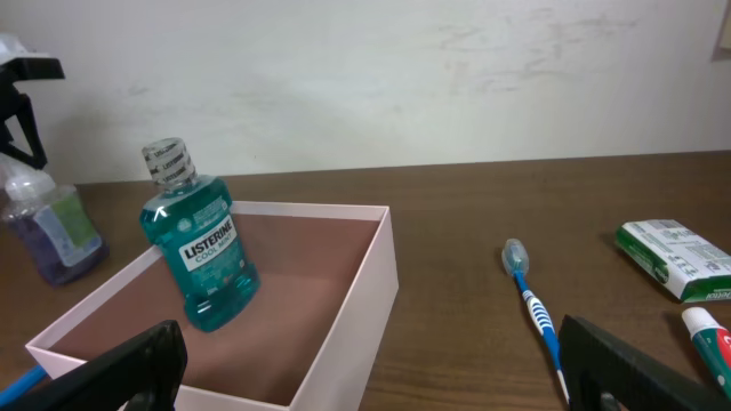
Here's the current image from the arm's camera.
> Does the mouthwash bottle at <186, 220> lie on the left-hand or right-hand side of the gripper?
Left
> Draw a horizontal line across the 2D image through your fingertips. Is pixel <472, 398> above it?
No
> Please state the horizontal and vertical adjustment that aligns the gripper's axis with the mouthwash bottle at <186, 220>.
Left by 14.3 cm and down by 6.5 cm
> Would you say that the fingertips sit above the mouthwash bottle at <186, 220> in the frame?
No
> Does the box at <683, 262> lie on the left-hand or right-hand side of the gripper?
Right
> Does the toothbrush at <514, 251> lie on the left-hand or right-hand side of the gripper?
Right
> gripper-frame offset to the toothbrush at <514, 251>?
Right by 14.6 cm, down by 12.0 cm and forward by 23.6 cm
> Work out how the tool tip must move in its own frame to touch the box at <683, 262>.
Right by 26.6 cm, down by 9.9 cm and forward by 18.8 cm
